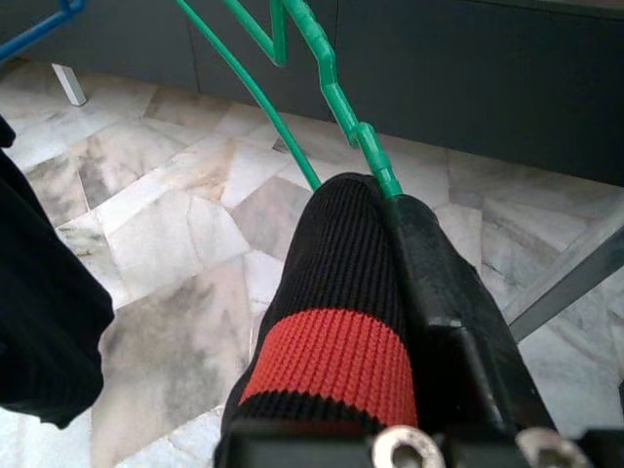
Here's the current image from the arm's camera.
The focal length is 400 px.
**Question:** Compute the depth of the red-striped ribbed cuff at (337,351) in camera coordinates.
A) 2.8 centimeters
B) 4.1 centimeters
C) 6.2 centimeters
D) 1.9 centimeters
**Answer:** C

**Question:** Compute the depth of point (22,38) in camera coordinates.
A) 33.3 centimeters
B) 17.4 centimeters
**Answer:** A

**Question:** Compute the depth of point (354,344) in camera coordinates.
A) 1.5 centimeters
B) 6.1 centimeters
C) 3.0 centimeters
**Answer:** B

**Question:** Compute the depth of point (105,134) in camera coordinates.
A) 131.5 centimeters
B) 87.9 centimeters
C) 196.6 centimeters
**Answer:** A

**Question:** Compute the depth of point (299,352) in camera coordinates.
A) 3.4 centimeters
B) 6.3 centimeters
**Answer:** B

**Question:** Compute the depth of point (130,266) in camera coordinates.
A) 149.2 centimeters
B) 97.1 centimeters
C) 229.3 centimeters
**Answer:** B

